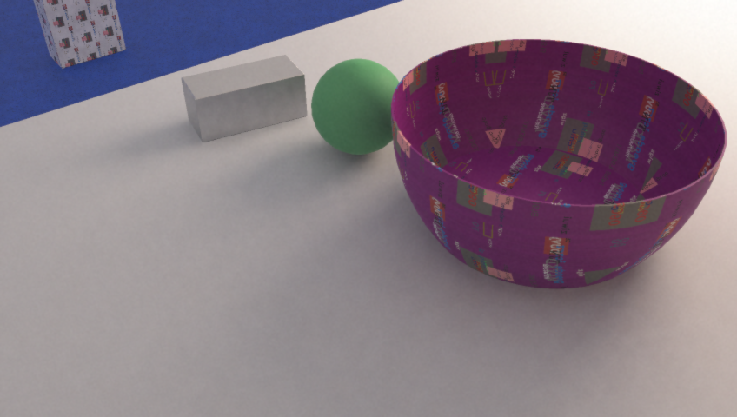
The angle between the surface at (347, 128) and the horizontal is 87°.
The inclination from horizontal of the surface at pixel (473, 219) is 82°.
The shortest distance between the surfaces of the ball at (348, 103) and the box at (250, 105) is 0.027 m.
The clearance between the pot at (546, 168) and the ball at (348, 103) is 0.017 m.
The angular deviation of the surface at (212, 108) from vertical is 0°.
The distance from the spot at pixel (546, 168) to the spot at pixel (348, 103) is 0.144 m.
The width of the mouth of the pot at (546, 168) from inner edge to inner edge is 0.186 m.
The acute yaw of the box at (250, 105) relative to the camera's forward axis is 64°.
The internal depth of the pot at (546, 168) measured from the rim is 0.073 m.
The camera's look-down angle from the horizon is 38°.
